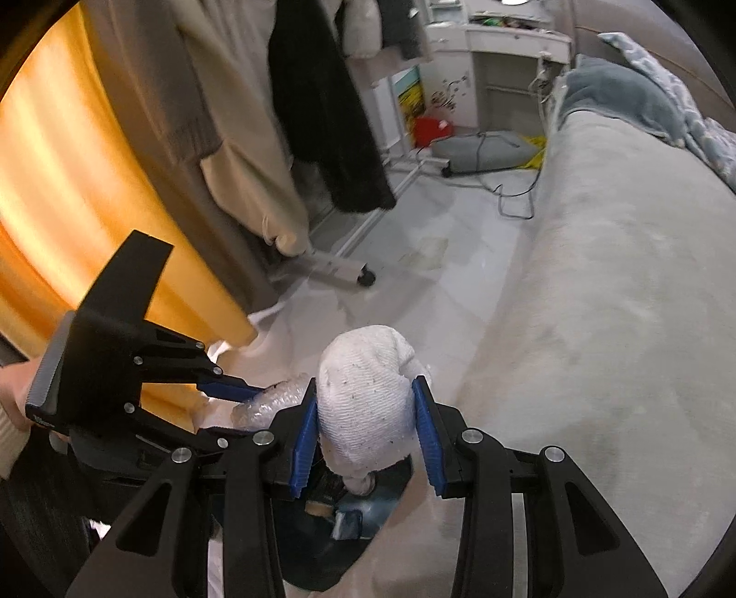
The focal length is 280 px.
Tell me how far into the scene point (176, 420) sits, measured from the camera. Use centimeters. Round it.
56 cm
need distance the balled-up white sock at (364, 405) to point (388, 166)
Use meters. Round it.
1.26 m
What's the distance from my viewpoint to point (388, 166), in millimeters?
1159 mm
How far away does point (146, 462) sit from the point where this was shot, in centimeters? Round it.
10 cm
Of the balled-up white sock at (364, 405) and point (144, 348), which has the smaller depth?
The balled-up white sock at (364, 405)
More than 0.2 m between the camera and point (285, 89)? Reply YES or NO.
YES
